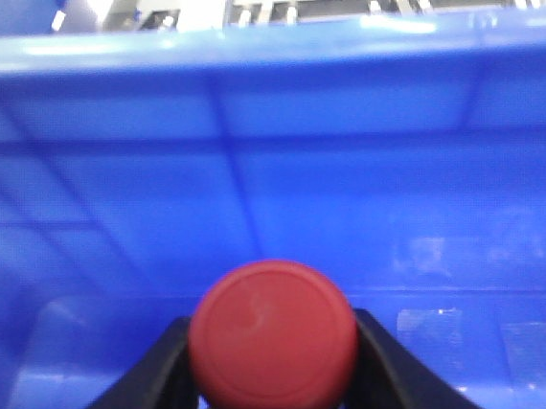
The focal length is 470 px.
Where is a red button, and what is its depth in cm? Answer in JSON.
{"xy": [274, 339], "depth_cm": 9.7}
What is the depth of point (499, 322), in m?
0.221
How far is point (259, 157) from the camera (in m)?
0.146
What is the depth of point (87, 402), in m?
0.225
